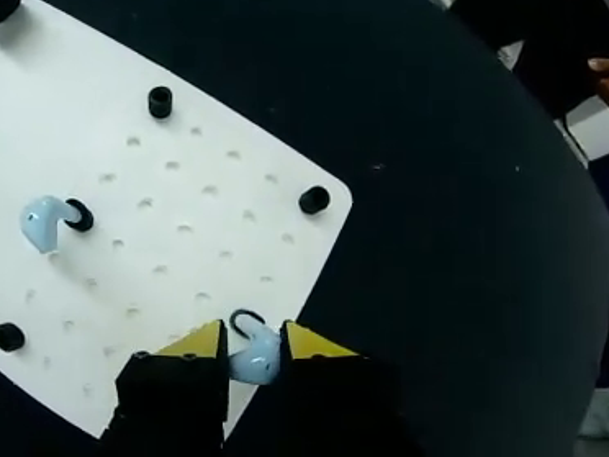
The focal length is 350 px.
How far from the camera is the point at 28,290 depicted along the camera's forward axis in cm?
10.5

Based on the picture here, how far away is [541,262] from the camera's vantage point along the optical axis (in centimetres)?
24.4

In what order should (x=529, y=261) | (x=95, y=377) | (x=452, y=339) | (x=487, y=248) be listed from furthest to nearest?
(x=529, y=261), (x=487, y=248), (x=452, y=339), (x=95, y=377)

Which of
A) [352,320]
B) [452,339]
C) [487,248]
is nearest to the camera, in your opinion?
[352,320]

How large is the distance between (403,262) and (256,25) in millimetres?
159

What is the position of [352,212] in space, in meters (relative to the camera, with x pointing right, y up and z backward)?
(0.025, 0.008, -0.177)

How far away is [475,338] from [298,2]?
0.247m

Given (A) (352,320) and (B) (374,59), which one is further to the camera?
(B) (374,59)

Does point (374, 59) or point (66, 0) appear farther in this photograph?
point (374, 59)

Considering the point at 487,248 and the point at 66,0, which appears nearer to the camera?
the point at 66,0

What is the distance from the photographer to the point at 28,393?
10.2cm

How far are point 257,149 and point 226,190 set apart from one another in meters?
0.025

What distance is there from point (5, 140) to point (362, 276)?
18.5cm

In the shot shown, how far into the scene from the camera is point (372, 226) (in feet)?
0.591

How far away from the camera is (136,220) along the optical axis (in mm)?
128

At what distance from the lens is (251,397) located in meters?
0.136

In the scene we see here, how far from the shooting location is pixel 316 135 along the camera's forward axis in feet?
0.578

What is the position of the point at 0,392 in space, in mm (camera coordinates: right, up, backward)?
(-130, -80, -96)

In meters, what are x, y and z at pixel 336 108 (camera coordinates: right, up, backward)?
(0.019, 0.066, -0.184)

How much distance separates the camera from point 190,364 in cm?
8.4

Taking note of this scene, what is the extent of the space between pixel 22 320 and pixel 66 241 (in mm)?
40

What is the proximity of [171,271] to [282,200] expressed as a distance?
0.189 ft

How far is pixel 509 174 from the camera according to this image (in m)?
0.243
